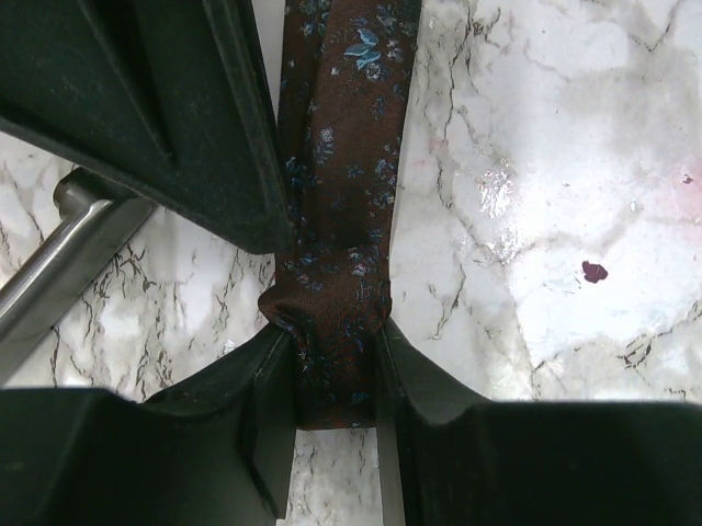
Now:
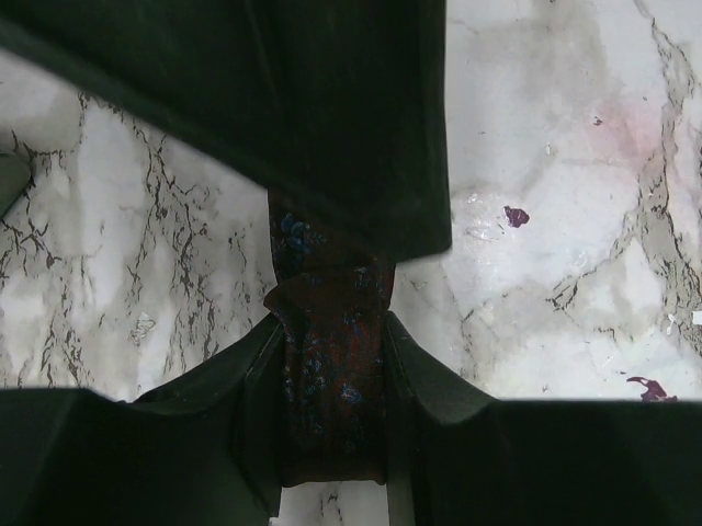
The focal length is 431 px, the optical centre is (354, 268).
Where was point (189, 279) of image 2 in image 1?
hidden
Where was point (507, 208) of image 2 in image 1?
[586, 263]
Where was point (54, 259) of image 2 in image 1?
[149, 283]
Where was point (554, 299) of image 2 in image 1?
[626, 357]
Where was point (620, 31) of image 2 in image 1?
out of view
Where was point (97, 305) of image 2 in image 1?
[187, 329]
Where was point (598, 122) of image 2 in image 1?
[688, 180]
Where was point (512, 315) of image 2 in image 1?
[583, 369]
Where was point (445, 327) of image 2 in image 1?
[516, 375]
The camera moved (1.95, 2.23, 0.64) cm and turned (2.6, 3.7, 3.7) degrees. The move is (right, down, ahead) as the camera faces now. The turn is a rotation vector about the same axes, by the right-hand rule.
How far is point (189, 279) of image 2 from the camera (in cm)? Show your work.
Match in image 1: hidden, so can't triangulate
Depth by eye ≈ 15.5 cm
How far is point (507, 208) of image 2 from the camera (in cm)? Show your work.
Match in image 1: (586, 263)
Lens distortion: small
With the camera's turn undone = (586, 263) rotated by (-2.6, -3.7, -3.7) degrees = (551, 269)
Parallax in y = 269 - 208 = 61 px
Pixels from centre = 269 - 268 = 1 px
Depth = (focal length × move down - pixels from centre × move ahead) / parallax = (431 × 2.23 - 1 × 0.64) / 61 = (961.13 - 0.64) / 61 = 960.49 / 61 = 15.7 cm
